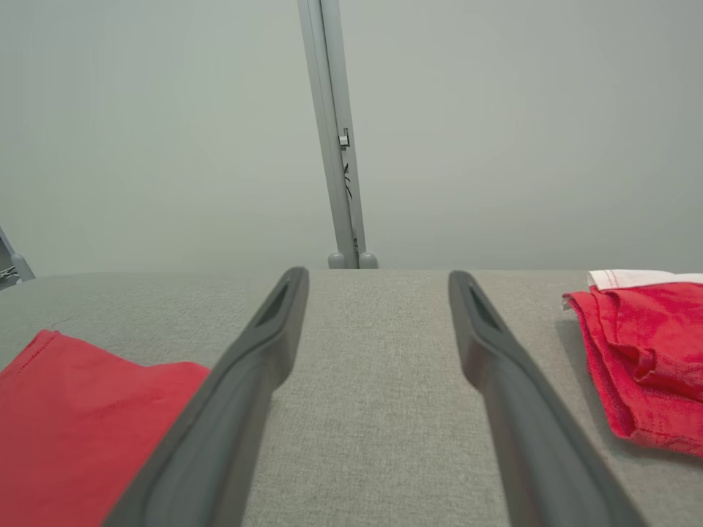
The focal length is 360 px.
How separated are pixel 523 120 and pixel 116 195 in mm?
897

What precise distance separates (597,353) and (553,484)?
9.03 inches

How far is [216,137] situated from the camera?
73.7 cm

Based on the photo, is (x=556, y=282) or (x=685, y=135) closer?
(x=556, y=282)

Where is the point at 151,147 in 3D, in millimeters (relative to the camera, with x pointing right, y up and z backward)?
(-424, 248, -788)

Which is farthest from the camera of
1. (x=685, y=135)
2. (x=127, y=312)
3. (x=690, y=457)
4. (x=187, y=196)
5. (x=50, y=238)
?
(x=50, y=238)

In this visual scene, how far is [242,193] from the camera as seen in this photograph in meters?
0.786

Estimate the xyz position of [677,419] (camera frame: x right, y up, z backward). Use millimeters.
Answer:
(191, -92, -187)

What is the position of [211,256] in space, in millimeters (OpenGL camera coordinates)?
(-338, 17, -893)

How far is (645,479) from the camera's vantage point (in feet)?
0.610

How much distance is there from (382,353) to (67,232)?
1040 millimetres

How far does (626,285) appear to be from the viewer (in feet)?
0.899

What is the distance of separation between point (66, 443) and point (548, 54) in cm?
70.8

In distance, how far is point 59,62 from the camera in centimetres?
74.7

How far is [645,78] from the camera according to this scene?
1.617 feet

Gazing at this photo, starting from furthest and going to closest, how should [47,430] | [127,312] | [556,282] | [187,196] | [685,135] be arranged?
[187,196] → [685,135] → [127,312] → [556,282] → [47,430]

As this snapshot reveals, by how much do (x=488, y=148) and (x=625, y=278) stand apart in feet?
1.293

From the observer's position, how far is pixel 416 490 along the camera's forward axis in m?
0.205

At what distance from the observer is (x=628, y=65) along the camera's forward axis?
492mm

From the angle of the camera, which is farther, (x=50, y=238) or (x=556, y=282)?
(x=50, y=238)

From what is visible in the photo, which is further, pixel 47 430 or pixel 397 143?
pixel 397 143

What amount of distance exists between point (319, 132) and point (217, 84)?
21.0 centimetres

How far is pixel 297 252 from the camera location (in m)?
0.822
